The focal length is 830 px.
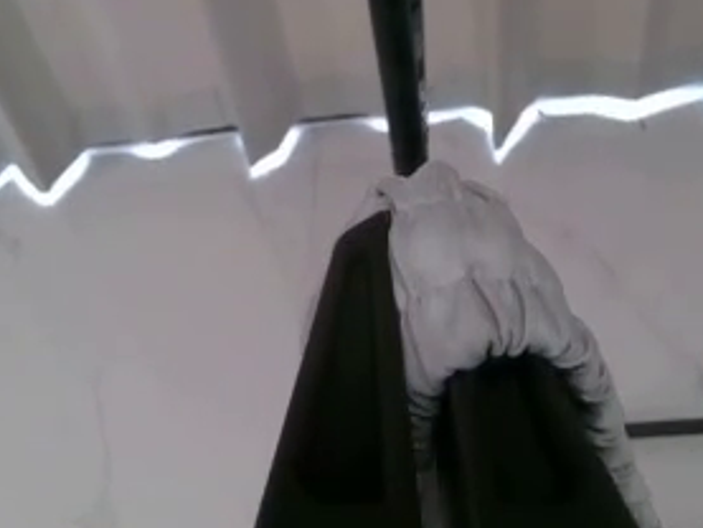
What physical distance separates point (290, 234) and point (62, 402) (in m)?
0.432

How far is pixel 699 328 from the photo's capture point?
113.4cm

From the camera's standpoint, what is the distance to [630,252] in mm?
1230

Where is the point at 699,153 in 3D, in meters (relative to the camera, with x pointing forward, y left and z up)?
(1.336, -0.561, 0.178)

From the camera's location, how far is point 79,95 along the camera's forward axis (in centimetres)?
141.2

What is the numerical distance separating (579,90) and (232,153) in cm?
61.0

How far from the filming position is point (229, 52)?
1.273 m

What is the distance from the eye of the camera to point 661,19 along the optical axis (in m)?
1.296

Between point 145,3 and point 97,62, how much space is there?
0.496ft

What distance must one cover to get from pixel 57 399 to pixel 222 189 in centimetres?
45.1

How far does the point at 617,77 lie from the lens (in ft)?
4.516

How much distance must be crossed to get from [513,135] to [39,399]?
0.863m

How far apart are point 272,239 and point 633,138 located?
61.9 cm

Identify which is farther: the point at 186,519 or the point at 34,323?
the point at 34,323

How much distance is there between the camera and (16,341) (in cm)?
126.0

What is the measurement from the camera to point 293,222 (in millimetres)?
1354

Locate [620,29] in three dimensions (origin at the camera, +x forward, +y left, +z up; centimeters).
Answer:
(130.8, -42.6, 37.1)

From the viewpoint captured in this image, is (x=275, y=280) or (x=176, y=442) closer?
(x=176, y=442)

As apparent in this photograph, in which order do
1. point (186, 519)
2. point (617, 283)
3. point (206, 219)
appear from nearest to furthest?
point (186, 519) → point (617, 283) → point (206, 219)

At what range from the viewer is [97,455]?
1118 mm

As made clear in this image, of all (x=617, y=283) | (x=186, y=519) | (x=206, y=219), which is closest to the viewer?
(x=186, y=519)

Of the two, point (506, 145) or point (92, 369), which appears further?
point (506, 145)

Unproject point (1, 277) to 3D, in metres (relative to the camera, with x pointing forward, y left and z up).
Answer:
(1.349, 0.577, -0.023)
